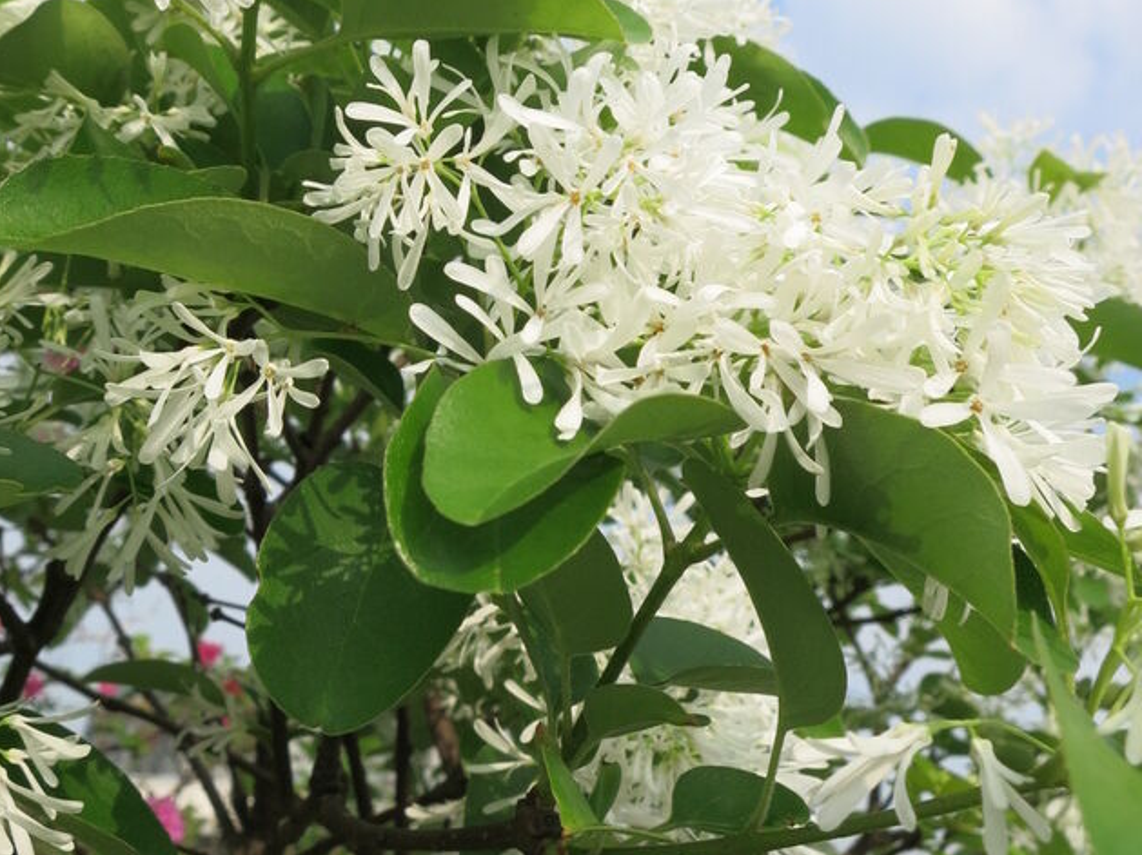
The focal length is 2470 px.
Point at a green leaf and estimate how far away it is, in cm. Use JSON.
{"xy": [193, 238], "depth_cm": 40.7}
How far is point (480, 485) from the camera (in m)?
0.378
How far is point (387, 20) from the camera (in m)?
0.445
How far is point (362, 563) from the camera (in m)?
0.428
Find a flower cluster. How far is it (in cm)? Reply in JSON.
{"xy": [727, 256], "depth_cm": 39.5}
